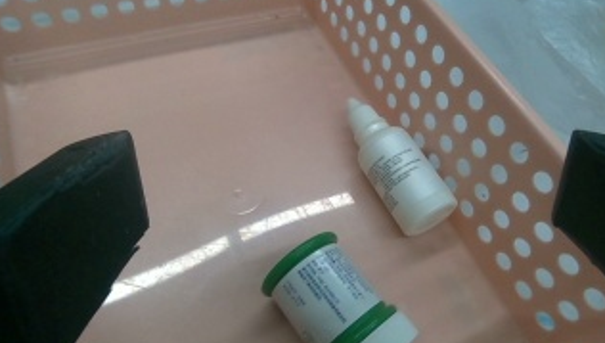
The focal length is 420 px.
Question: How far does the green-capped white jar located at (337,311) sit from the white dropper bottle located at (399,179), in cm?
Answer: 7.4

Question: Which has more distance from the camera: the white dropper bottle located at (399,179) or the green-capped white jar located at (337,311)?
Answer: white dropper bottle

Question: Order pixel (582,182) and pixel (447,135) by distance to the camera: which is closest?
Answer: pixel (582,182)

Question: What's the camera depth reading for pixel (200,240), in cm?
Answer: 20.2

